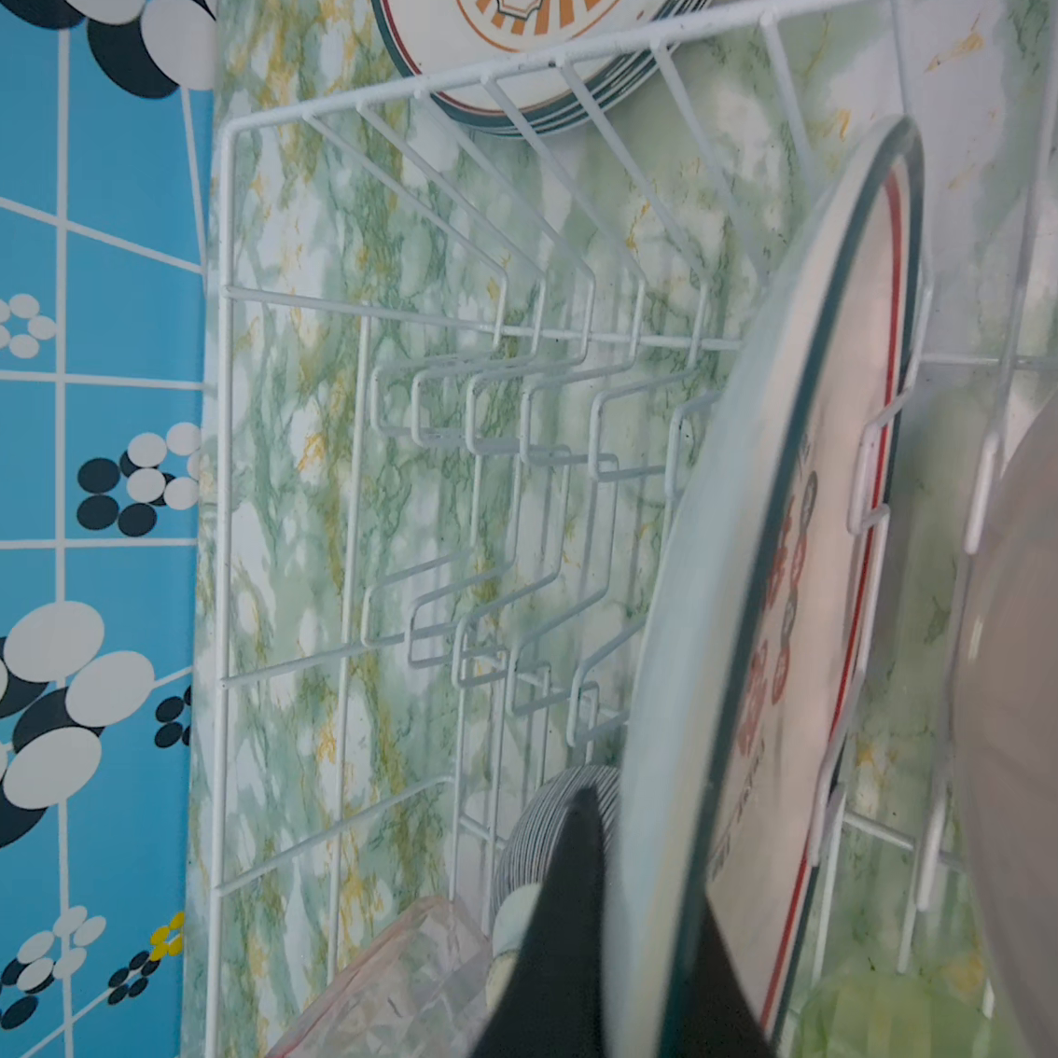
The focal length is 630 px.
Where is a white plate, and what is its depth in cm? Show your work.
Pixel: (757, 480)
Edge pixels: (683, 1010), (850, 155)
Span in the image = √((850 − 683)² + (1010 − 155)²) = 871 px
Physical span ≈ 9.6 cm
Distance from the camera = focal length × physical span ÷ span in the image = 630 × 9.6 ÷ 871 = 6.9 cm
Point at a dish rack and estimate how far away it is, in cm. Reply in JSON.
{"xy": [514, 611], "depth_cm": 31.8}
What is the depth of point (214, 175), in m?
0.47
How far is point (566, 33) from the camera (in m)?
0.26
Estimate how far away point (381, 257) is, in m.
0.36
